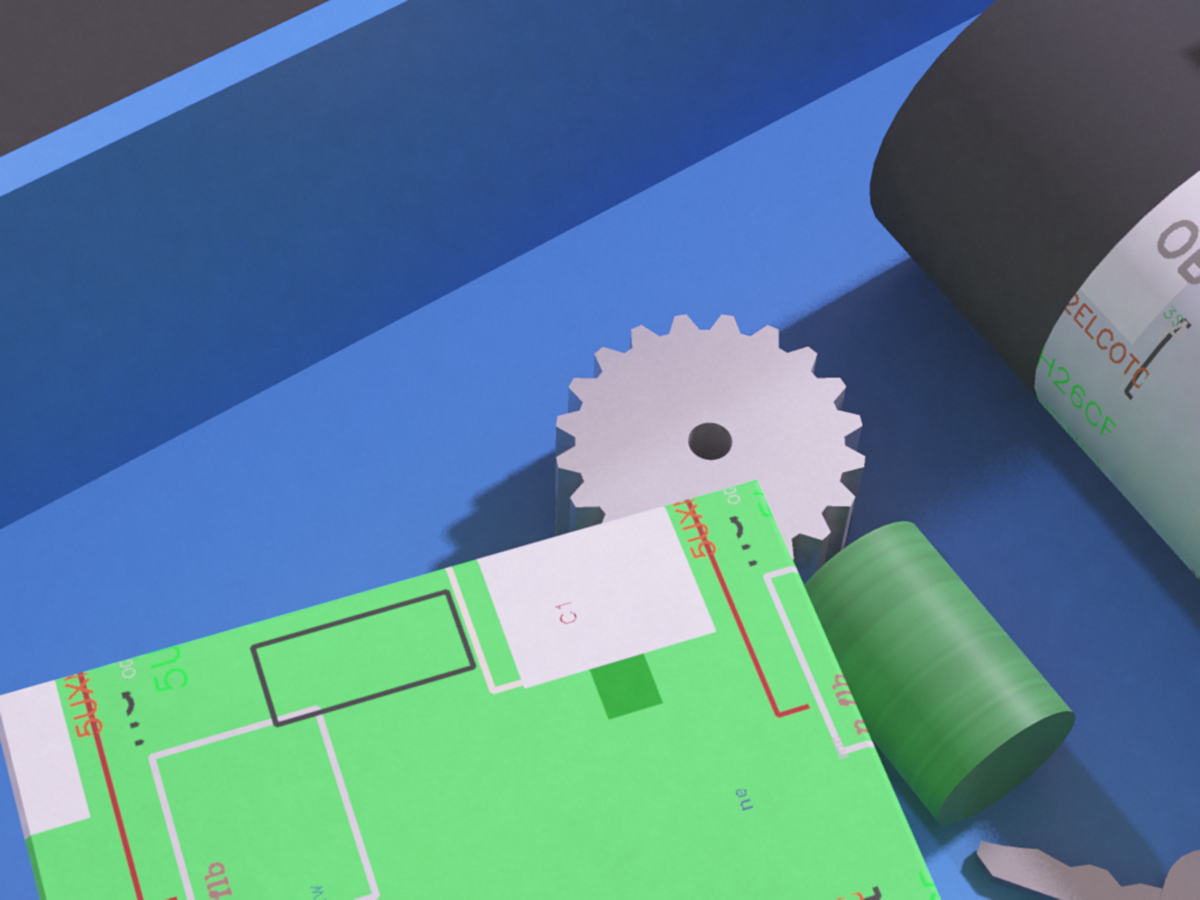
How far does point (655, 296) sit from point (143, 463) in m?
0.085

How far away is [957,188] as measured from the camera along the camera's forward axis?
0.370 metres

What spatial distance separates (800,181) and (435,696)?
0.500 feet

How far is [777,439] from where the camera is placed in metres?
0.370

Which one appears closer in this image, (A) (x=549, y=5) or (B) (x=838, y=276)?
(A) (x=549, y=5)

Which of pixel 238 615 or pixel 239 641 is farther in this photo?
pixel 238 615

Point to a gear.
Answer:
[710, 434]

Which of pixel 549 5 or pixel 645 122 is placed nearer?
pixel 549 5

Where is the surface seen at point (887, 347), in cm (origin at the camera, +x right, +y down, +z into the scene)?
(4.5, -1.6, 40.6)

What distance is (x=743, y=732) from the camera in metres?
0.298

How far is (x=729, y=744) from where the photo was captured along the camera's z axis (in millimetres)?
297

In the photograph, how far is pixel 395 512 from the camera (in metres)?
0.387

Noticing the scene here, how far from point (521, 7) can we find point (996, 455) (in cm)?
10.2

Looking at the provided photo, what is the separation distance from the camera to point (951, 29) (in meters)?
0.441

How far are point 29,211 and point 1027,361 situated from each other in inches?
5.62

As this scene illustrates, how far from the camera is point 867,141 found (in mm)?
427

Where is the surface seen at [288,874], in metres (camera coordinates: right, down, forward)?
(-0.035, 0.048, 0.287)

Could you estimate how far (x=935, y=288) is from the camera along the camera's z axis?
412 mm
